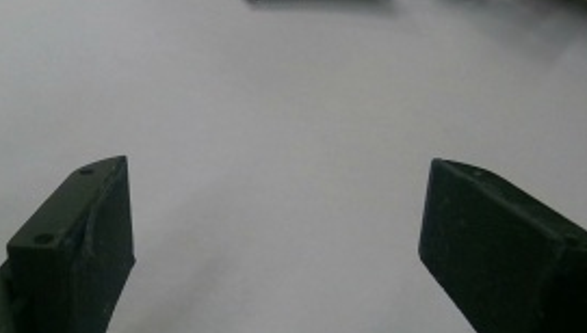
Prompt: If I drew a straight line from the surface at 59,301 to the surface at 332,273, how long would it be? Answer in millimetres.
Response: 123 millimetres

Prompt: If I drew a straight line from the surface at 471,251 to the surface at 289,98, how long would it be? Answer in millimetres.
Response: 143 millimetres

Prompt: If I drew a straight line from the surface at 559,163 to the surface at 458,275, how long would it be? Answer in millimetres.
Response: 208 millimetres

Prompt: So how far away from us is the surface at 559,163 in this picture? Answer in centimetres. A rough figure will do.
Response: 27 centimetres

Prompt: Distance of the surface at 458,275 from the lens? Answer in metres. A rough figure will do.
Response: 0.10 metres

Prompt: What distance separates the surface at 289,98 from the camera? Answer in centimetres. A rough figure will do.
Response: 22 centimetres

